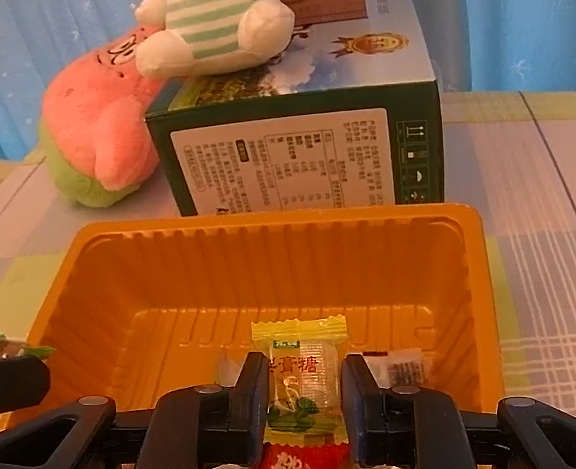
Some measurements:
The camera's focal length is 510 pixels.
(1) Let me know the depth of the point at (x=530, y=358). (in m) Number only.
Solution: 0.299
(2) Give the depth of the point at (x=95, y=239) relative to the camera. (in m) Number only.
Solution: 0.356
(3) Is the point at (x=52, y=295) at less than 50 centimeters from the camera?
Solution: yes
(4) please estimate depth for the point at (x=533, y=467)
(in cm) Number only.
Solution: 6.6
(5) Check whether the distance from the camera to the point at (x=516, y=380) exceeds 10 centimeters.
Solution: yes
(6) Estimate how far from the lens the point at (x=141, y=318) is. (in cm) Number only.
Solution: 38.1
